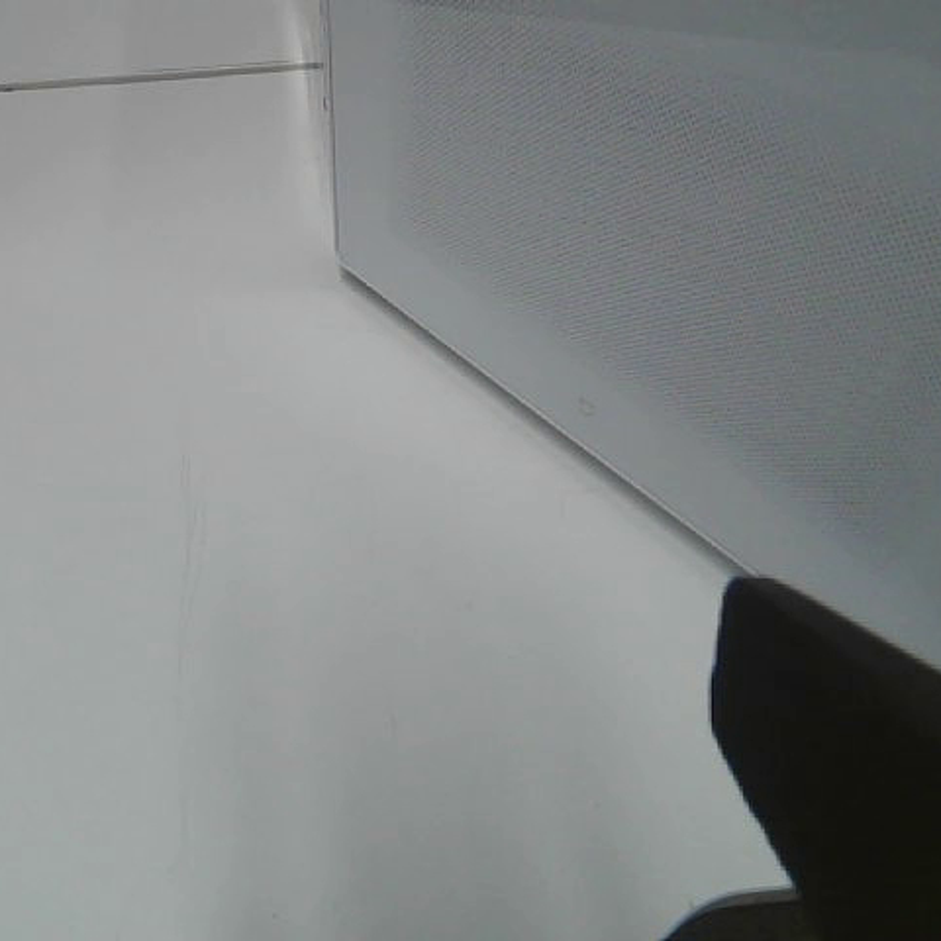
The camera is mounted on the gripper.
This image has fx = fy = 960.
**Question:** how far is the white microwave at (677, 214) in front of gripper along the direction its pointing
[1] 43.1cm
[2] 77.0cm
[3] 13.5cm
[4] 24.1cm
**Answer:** [4] 24.1cm

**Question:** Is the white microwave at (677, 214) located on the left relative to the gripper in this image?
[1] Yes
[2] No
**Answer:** [2] No

